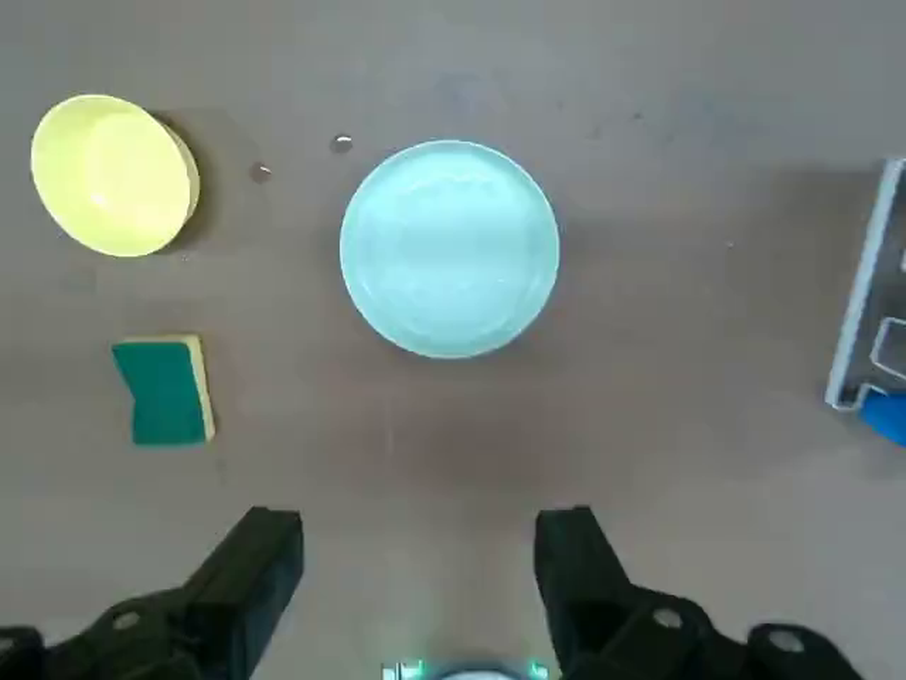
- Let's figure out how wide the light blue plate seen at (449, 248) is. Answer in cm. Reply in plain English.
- About 18.4 cm, judging by the image.
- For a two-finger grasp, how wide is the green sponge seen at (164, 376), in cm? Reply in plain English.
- Looks like 6.5 cm.
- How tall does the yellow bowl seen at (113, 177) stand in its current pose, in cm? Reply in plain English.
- Its top is 4.4 cm up.
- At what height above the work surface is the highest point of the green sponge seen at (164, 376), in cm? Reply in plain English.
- Its top is 2.8 cm up.
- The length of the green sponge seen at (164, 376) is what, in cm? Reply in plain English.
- It measures roughly 10.3 cm.
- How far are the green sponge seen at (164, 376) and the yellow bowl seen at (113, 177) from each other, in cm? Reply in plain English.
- 17.3 cm or so.
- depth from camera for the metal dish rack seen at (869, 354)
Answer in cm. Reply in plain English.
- I'd say 50.0 cm.
